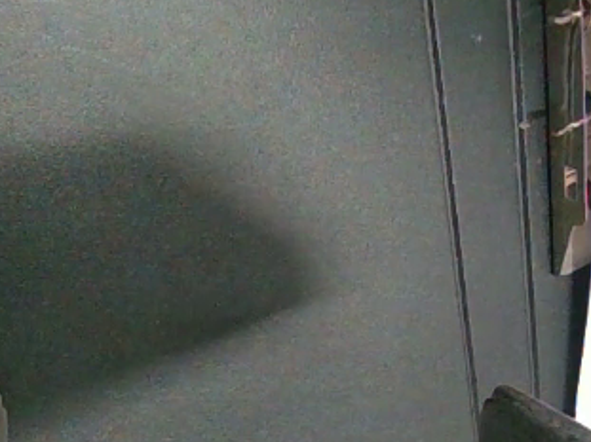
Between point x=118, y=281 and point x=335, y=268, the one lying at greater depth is point x=335, y=268.
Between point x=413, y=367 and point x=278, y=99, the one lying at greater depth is point x=413, y=367.
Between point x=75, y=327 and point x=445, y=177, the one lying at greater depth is point x=445, y=177.
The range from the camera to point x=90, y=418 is 15.7 cm.
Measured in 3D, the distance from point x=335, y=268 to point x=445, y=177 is 3.1 cm.
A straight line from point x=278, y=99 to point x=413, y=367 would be 7.7 cm long.
